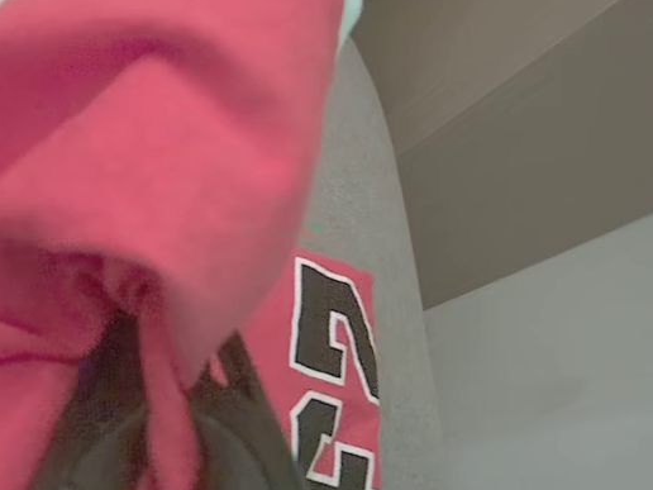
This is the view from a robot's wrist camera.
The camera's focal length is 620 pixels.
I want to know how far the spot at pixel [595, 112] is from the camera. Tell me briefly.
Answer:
Maybe 0.45m.
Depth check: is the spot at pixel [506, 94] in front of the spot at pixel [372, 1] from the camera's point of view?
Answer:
Yes
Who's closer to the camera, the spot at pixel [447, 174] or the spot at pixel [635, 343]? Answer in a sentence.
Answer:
Pretty sure it's the spot at pixel [447, 174].
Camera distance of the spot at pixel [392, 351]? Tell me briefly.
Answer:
0.33m.
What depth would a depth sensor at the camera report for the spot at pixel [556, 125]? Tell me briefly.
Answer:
Close to 0.46m.
